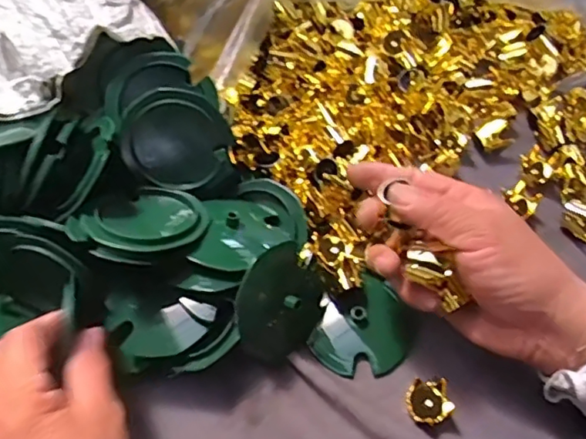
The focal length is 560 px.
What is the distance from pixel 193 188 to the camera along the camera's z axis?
0.395m

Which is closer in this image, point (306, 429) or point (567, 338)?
point (567, 338)

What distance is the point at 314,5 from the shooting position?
506 mm

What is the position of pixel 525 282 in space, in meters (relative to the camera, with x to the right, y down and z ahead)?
(0.122, 0.033, 0.292)

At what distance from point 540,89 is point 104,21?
14.04 inches

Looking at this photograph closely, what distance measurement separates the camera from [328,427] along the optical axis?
14.19 inches

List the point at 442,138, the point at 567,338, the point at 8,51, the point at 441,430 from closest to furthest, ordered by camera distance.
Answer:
the point at 567,338 < the point at 441,430 < the point at 8,51 < the point at 442,138

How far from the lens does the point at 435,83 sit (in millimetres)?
487

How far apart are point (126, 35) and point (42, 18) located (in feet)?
0.230

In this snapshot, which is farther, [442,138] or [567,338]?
[442,138]

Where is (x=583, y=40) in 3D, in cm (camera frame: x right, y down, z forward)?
(25.8, -15.9, 49.2)

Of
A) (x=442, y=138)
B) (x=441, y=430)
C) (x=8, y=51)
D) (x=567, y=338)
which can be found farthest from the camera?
(x=442, y=138)

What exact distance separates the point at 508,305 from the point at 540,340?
2.8cm

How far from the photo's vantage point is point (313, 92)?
18.39 inches

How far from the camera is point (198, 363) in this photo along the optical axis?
34.8cm

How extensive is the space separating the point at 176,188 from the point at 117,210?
0.144 ft

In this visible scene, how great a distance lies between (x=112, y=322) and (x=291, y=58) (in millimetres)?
255

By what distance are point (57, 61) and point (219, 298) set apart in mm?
203

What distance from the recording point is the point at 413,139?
0.465 m

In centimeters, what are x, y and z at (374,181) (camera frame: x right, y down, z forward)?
(5.1, -2.4, 35.3)

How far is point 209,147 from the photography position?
1.297ft

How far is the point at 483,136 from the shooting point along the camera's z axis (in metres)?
0.451
